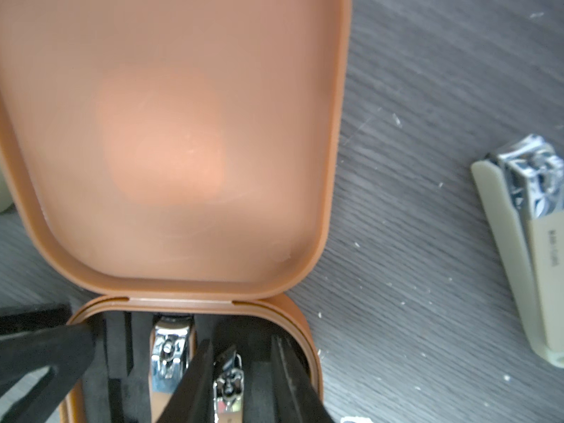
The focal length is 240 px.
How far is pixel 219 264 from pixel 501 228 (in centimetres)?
10.7

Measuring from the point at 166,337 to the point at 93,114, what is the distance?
0.251 ft

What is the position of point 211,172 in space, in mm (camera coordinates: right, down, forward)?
(-24, -12, 77)

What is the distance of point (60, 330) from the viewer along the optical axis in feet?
0.245

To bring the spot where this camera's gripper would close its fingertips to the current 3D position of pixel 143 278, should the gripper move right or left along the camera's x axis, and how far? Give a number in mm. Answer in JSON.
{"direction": "left", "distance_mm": 40}

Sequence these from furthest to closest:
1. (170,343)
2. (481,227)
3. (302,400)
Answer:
1. (481,227)
2. (170,343)
3. (302,400)

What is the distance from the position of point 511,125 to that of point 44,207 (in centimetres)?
17.3

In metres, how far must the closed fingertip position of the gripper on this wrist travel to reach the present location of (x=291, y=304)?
0.022

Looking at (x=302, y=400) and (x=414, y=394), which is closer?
(x=302, y=400)

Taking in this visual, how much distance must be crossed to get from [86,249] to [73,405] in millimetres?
60

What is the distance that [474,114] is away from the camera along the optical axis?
0.330 feet

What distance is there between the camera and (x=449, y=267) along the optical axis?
10.7 cm

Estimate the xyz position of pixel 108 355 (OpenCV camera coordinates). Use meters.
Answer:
(-0.069, 0.054, 0.086)

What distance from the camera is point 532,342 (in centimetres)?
11.1

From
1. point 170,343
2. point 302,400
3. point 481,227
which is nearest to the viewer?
point 302,400

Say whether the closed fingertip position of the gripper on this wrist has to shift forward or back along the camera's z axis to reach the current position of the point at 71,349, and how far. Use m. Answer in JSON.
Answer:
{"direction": "back", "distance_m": 0.018}

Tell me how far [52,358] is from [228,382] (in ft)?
0.201

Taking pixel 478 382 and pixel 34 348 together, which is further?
pixel 478 382

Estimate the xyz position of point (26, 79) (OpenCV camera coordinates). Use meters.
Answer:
(-0.075, -0.036, 0.061)

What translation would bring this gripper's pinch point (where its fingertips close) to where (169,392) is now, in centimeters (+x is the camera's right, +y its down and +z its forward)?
(-3.1, 1.2, -1.1)

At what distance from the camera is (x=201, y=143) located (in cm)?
7.5

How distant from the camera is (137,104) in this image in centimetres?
7.1

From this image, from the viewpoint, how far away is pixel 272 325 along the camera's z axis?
9.0cm

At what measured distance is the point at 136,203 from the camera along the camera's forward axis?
7.6cm

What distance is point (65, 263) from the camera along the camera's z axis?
76mm

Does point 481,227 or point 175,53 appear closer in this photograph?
point 175,53

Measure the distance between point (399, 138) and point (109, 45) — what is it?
0.346ft
